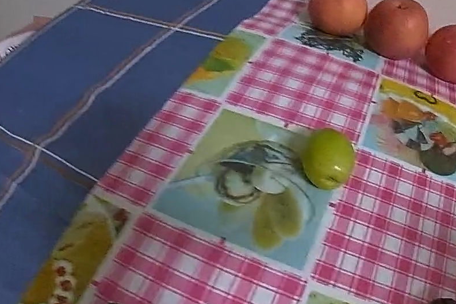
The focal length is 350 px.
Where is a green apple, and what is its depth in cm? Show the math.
Position in the image: (328, 157)
Edges: (316, 186), (340, 133)
Span in the image = √((340 - 316)² + (186 - 133)²) = 58 px
True span ≈ 4.3 cm
Depth = focal length · true span / span in the image = 350 · 4.3 / 58 = 25.9 cm
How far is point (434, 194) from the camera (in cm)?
27.5
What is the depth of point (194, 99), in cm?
30.9
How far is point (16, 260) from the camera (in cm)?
20.6
